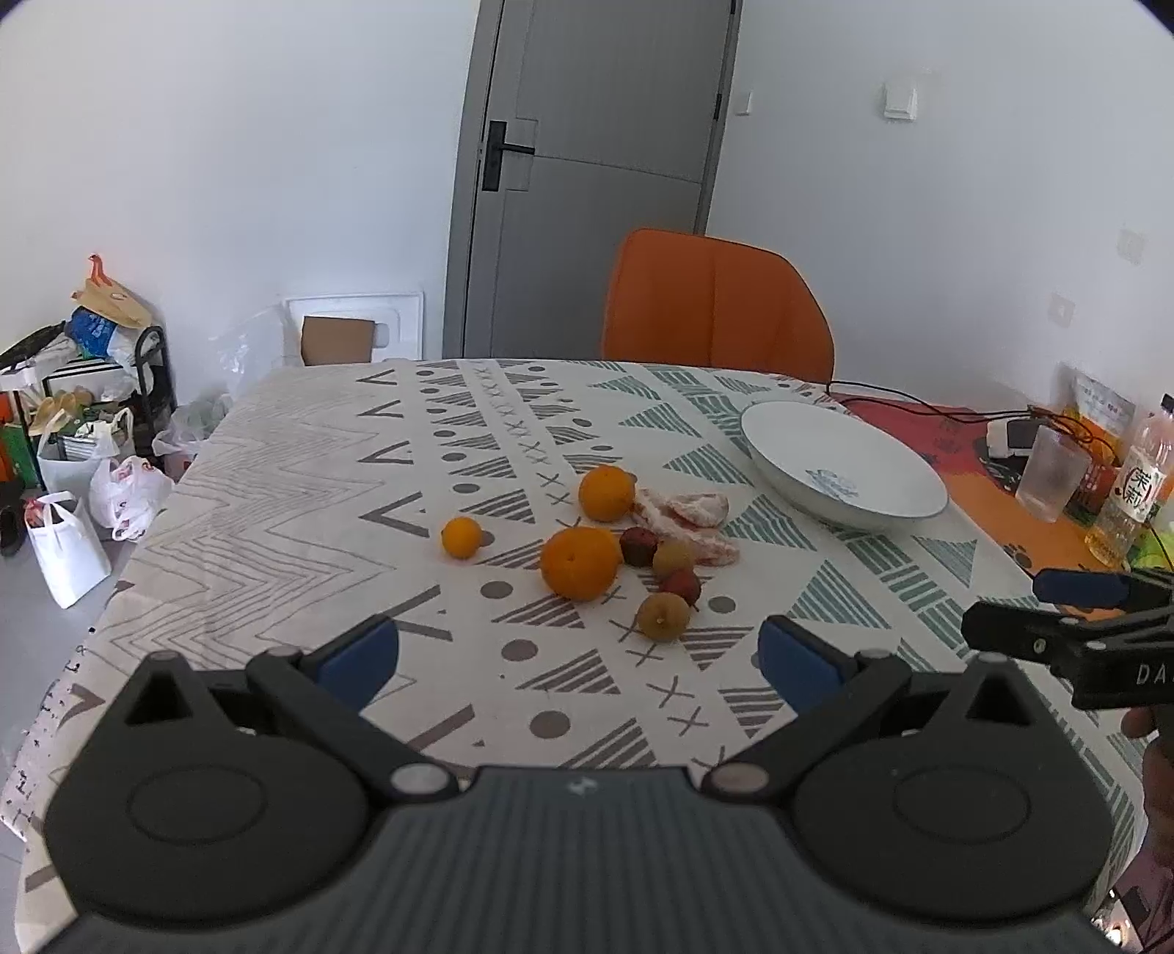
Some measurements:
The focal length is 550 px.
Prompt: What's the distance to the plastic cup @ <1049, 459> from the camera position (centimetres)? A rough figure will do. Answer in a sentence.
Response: The depth of the plastic cup @ <1049, 459> is 48 cm.

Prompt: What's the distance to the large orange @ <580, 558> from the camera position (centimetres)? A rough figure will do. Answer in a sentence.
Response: The depth of the large orange @ <580, 558> is 29 cm.

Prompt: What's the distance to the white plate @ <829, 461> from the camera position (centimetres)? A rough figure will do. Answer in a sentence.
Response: The depth of the white plate @ <829, 461> is 49 cm.

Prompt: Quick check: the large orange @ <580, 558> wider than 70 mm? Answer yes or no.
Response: no

